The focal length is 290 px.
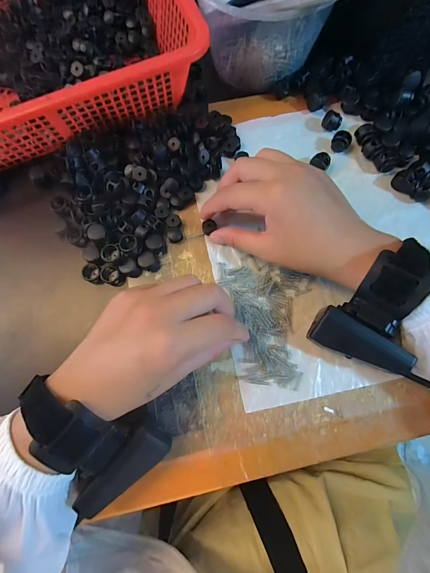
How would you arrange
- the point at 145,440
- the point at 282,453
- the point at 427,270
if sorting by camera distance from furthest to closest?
the point at 282,453 → the point at 145,440 → the point at 427,270

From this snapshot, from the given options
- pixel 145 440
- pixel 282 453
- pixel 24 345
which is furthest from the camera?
pixel 24 345

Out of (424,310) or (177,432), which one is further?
(177,432)

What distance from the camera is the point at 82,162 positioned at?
0.272 m

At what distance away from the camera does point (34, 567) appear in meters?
0.183

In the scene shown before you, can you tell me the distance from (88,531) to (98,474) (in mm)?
199

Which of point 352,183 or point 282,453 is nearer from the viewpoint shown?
point 282,453

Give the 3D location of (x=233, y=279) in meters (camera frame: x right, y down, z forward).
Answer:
(0.016, -0.006, 0.258)

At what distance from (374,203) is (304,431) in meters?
0.214

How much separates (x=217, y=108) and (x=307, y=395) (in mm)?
291

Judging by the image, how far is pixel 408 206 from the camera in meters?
0.269

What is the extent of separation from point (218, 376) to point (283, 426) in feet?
0.212

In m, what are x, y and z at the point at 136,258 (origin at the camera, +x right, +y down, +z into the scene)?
(-0.070, -0.025, 0.258)

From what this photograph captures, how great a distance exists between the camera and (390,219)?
26.9 centimetres

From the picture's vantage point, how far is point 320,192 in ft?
0.694

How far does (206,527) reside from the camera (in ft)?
1.102

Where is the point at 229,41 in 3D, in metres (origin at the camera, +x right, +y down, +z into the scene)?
(0.014, -0.243, 0.285)

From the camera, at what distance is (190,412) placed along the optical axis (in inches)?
9.28

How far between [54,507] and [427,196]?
382 mm

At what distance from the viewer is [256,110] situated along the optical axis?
0.986ft

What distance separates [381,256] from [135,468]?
22.4 cm

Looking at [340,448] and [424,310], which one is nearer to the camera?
[424,310]

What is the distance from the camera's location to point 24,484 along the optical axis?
17.6 centimetres
